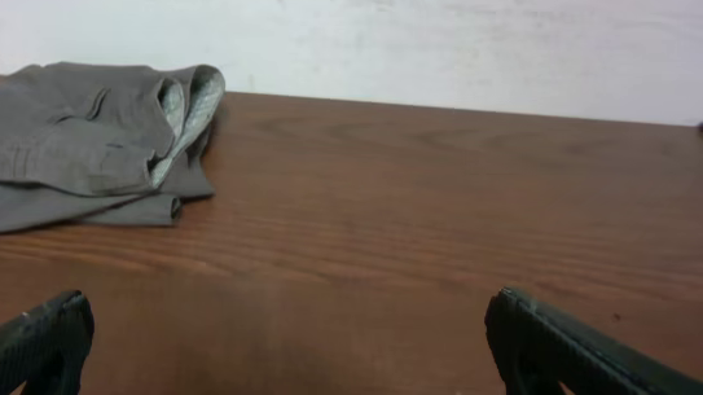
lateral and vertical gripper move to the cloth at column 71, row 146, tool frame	left by 0.19 m; down by 0.07 m
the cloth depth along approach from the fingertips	0.25 m
